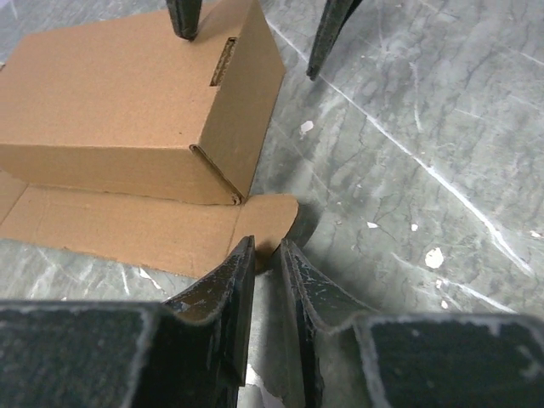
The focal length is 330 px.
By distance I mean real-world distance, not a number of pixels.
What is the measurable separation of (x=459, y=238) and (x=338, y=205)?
53 millimetres

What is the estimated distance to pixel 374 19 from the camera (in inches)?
8.03

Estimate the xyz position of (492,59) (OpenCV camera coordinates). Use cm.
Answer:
(11.2, -7.4, 16.6)

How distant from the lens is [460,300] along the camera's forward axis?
0.13 meters

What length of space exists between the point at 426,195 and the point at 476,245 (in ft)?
0.09

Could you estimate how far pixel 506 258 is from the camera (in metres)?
0.13

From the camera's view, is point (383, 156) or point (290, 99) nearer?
point (383, 156)

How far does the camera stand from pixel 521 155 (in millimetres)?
142

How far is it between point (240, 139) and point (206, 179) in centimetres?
2.7

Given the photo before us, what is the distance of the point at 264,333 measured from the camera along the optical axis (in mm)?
145

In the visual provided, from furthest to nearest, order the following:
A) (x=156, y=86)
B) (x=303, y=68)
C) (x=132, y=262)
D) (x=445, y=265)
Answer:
(x=303, y=68) → (x=132, y=262) → (x=156, y=86) → (x=445, y=265)

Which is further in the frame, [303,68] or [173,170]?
[303,68]

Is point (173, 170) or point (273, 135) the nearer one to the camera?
point (173, 170)

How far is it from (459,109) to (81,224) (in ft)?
0.72

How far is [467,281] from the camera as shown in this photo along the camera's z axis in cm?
12.8

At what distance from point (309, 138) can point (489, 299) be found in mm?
110

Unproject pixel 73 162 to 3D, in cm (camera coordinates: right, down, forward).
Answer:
(-10.5, -2.3, 17.5)

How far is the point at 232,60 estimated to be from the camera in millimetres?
148

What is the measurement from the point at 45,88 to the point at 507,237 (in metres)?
0.24

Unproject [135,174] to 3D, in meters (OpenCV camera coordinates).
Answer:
(-0.068, -0.016, 0.167)

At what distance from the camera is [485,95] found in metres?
0.16

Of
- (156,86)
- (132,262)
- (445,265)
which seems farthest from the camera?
(132,262)

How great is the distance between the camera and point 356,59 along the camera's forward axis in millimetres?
194
